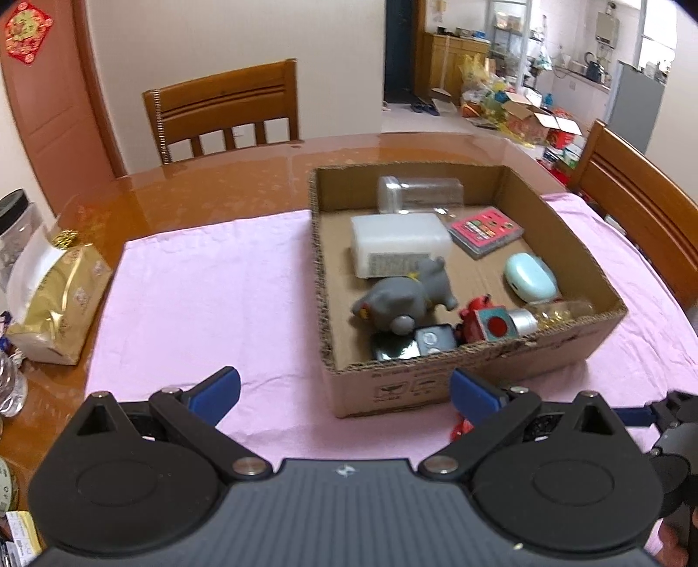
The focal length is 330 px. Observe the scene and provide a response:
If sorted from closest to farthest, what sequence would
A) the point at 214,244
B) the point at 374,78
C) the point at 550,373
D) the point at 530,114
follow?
1. the point at 550,373
2. the point at 214,244
3. the point at 374,78
4. the point at 530,114

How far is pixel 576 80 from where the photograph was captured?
9.260 feet

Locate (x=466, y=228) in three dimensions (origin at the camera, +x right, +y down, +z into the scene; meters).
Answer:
(0.135, -0.073, 0.341)

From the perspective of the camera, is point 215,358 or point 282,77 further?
point 282,77

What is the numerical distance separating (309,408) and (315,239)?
130 mm

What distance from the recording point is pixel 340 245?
0.334m

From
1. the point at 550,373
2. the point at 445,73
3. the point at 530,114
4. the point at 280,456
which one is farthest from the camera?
the point at 445,73

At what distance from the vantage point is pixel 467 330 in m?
0.230

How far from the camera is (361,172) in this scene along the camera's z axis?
1.133 feet

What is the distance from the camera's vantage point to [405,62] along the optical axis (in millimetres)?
3152

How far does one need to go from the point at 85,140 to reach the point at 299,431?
2064 mm

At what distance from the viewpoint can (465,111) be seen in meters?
2.928

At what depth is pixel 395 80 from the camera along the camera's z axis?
10.844 ft

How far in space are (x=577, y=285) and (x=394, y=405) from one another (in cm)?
21.4

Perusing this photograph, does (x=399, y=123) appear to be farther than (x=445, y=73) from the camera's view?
No

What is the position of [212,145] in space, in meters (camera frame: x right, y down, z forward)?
(-0.760, -0.847, 1.609)

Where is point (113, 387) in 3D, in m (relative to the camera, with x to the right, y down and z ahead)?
(-0.214, 0.086, 0.235)

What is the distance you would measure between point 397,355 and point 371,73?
2.045 meters

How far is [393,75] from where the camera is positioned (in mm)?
3260

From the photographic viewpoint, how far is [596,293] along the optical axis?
0.760 feet

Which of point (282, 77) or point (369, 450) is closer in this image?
point (369, 450)

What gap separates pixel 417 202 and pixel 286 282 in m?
0.164

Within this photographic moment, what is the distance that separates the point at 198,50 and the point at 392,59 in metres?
2.654
